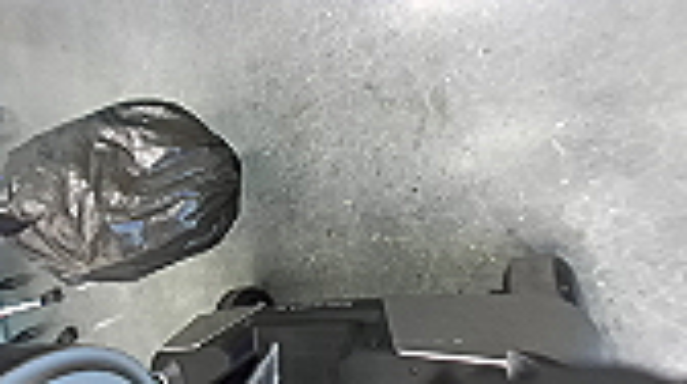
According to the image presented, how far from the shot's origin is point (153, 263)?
21.01 inches

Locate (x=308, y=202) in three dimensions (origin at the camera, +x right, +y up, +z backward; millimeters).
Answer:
(-68, -21, -739)

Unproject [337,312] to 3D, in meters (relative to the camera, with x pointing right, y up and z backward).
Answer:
(-0.007, -0.162, -0.495)

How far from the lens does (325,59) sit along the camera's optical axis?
26.36 inches

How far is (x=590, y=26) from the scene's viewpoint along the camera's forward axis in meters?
0.46

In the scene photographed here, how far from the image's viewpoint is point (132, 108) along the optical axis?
519mm

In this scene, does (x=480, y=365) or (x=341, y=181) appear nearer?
(x=480, y=365)

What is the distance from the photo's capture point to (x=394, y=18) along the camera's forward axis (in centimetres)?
59.3

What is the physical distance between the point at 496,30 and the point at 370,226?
37.0 cm

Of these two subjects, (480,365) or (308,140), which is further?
(308,140)

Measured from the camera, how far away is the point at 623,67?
0.45 meters

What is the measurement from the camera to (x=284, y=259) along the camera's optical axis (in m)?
0.80

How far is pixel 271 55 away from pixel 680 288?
0.73 meters

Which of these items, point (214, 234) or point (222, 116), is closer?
point (214, 234)

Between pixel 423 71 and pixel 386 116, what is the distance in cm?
9.2

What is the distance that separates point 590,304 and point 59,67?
153.3cm

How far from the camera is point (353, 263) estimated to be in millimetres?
705
